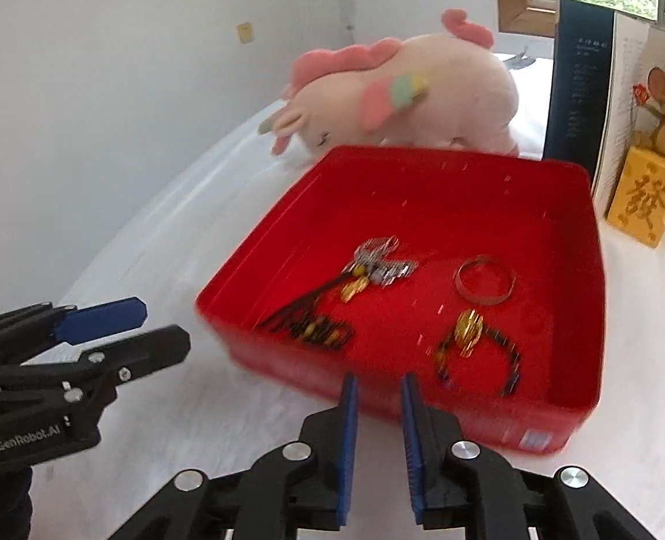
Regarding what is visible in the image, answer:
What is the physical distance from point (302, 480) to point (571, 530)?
6.0 centimetres

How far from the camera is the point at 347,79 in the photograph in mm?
365

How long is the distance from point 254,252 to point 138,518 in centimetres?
24.1

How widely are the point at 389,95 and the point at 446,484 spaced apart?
0.36 metres

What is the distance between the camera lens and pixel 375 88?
0.35 metres

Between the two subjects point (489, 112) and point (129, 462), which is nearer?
point (129, 462)

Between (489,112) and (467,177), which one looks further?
(489,112)

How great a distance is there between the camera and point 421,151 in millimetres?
318

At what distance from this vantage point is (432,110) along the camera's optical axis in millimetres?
352

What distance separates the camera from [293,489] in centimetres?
6.8

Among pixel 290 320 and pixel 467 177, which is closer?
pixel 290 320

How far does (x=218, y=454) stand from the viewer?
0.22 m

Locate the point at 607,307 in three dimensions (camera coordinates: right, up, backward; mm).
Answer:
(215, -27, -218)

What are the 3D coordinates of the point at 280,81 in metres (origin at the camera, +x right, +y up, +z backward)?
(-0.270, 0.893, -1.515)

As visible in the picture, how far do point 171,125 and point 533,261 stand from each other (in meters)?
1.27

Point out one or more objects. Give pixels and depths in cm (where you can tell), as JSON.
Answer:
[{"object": "red tray", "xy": [582, 267], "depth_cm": 20.9}, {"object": "beaded bracelet", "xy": [480, 352]}]

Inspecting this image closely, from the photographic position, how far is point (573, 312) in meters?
0.21

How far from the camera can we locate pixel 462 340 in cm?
22.8
